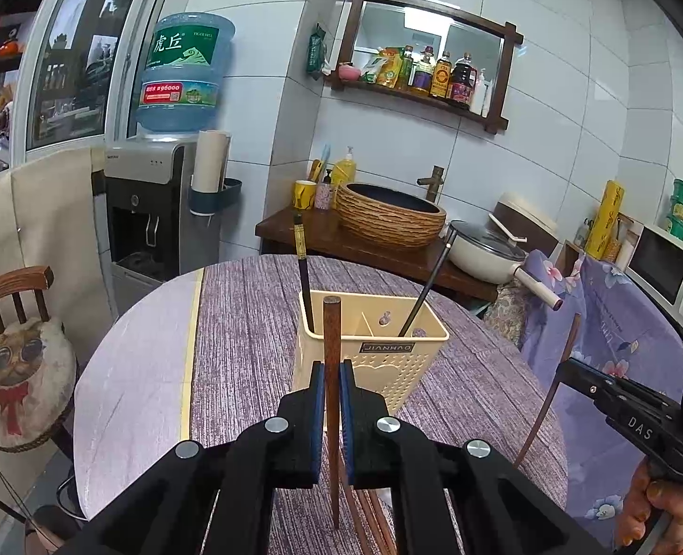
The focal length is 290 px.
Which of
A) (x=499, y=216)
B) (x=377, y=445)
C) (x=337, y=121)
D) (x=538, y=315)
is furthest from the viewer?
(x=337, y=121)

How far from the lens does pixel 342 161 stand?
1.125 meters

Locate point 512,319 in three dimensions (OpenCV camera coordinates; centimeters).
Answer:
(55.8, 12.9, 82.2)

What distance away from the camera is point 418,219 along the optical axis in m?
0.828

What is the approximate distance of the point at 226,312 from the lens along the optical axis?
46.3cm

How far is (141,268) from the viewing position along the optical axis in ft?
2.593

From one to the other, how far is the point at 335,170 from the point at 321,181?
0.080 metres

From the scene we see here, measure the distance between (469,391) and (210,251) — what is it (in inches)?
35.48

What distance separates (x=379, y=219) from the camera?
837mm

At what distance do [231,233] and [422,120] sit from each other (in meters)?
0.885

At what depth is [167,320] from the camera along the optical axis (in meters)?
0.403

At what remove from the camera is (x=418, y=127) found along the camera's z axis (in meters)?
1.067

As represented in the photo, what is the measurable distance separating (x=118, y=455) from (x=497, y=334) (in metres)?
0.717

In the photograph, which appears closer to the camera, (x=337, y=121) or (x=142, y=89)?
(x=142, y=89)

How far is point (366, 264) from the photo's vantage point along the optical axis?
859 mm

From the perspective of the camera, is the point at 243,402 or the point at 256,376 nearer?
the point at 243,402

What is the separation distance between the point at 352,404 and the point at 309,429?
0.019 meters

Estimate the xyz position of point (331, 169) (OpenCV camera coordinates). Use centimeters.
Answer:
(-4.0, -47.1, 120.6)

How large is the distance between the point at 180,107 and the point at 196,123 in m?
0.088

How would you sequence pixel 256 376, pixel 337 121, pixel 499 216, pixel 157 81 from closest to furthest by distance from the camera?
1. pixel 256 376
2. pixel 157 81
3. pixel 499 216
4. pixel 337 121

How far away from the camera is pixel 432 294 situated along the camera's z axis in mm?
693

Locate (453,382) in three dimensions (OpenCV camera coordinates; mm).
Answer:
(185, 170, 430)

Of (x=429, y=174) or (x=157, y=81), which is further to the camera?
(x=429, y=174)
